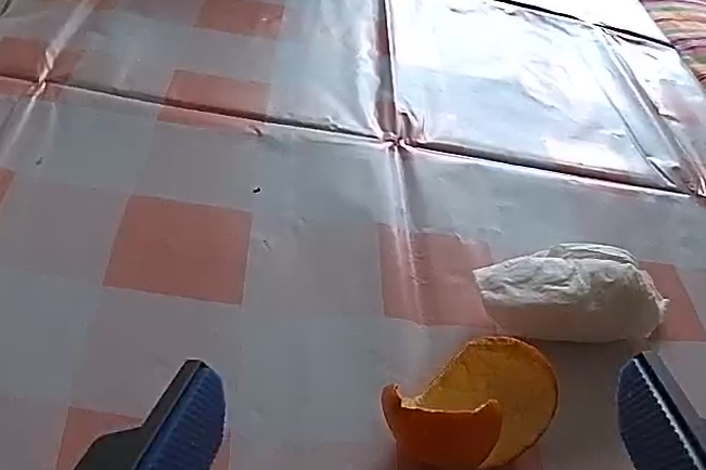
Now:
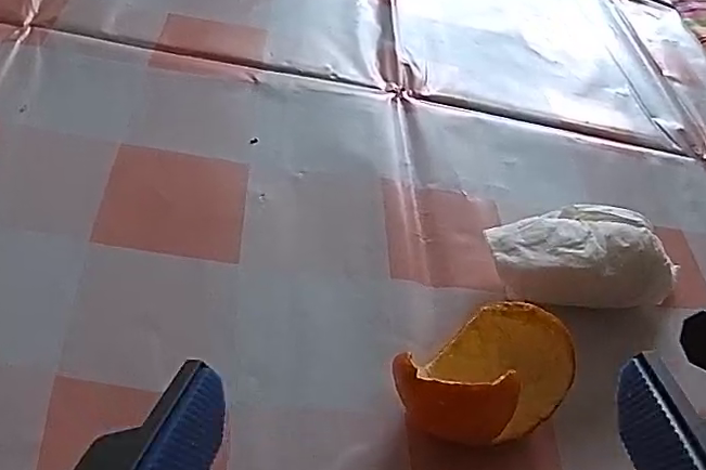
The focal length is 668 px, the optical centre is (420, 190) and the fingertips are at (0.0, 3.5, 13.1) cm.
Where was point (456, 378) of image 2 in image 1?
[439, 407]
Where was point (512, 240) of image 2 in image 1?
[499, 279]
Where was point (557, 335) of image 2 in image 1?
[541, 368]
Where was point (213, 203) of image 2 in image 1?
[217, 248]
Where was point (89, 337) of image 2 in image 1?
[100, 372]
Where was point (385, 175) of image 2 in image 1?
[382, 221]
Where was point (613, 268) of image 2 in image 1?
[597, 303]
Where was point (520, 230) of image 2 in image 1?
[507, 269]
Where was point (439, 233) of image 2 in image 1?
[433, 274]
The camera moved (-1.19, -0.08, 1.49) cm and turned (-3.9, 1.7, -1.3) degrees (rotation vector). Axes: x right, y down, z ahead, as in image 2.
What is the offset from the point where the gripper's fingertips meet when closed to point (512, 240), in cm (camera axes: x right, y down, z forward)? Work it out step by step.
Match in image 1: (499, 279)
Lens distortion: small
Without the rotation = (499, 279) rotated by (3.9, -1.7, 1.3) degrees = (477, 234)
Parallax in x = 477 - 512 = -35 px
Pixels from centre = 477 - 420 = 57 px
Depth = (focal length * move right - pixels from centre * move ahead) / parallax = (668 * (-1.19) - 57 * 1.49) / (-35) = (-794.92 - 84.93) / (-35) = -879.85 / (-35) = 25.1 cm
Right of the camera = (x - centre x) * depth / focal length = (512 - 420) * 25.1 / 668 = 3.5 cm
Down from the camera = (y - centre y) * depth / focal length = (240 - 190) * 25.1 / 668 = 1.9 cm
Offset = (right, down, depth) - fingertips = (3.5, 1.9, 25.1) - (0.0, 3.5, 13.1) = (3.5, -1.6, 12.0) cm
Between the fingers? no
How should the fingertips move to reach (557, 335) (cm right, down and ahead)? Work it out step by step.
Match in image 1: (541, 368)
Lens distortion: small
Without the rotation = (541, 368) rotated by (3.9, -1.7, 1.3) degrees = (515, 322)
Parallax in x = 515 - 557 = -42 px
Pixels from centre = 515 - 420 = 95 px
Depth = (focal length * move right - pixels from centre * move ahead) / parallax = (668 * (-1.19) - 95 * 1.49) / (-42) = (-794.92 - 141.55) / (-42) = -936.47 / (-42) = 22.3 cm
Right of the camera ~ 4.7 cm
Down from the camera ~ 5.0 cm
Offset = (right, down, depth) - fingertips = (4.7, 5.0, 22.3) - (0.0, 3.5, 13.1) = (4.7, 1.5, 9.2) cm
Between the fingers? no
